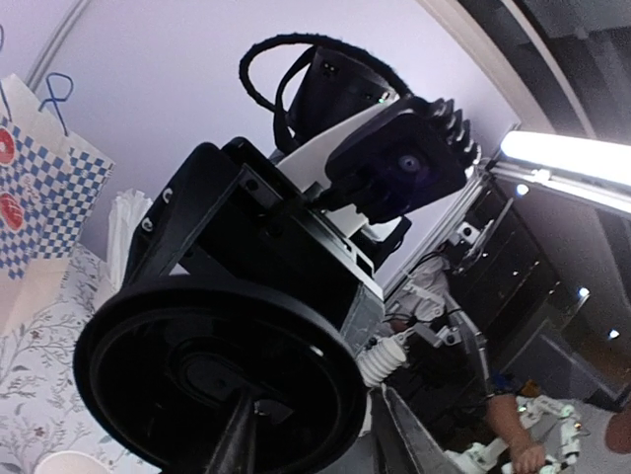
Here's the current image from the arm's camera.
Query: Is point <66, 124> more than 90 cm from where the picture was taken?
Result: nope
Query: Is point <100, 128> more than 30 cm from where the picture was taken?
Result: yep
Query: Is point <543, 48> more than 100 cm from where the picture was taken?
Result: yep
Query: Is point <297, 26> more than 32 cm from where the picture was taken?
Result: yep
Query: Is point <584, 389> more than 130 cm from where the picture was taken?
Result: yep
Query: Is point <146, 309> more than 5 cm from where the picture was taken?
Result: yep
